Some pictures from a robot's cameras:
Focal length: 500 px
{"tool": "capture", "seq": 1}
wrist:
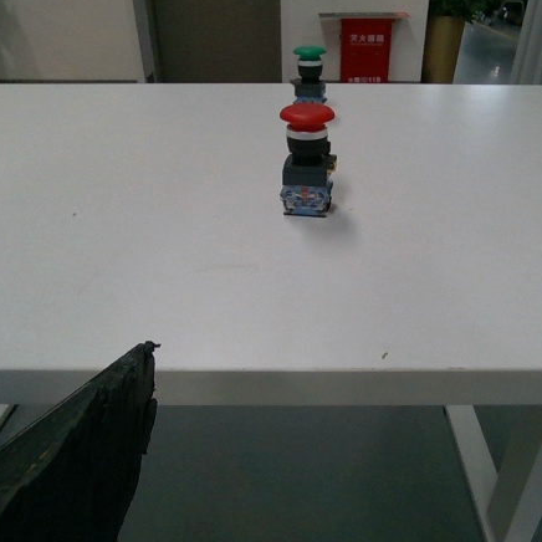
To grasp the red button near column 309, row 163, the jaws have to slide left.
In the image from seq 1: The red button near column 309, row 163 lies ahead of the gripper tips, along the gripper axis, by 25 centimetres.
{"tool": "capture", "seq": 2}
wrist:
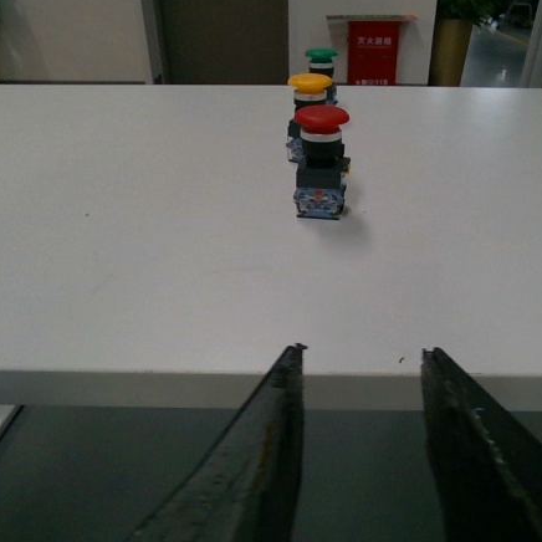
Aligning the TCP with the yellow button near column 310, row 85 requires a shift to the left.
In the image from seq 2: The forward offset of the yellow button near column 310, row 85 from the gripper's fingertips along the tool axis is 37 centimetres.
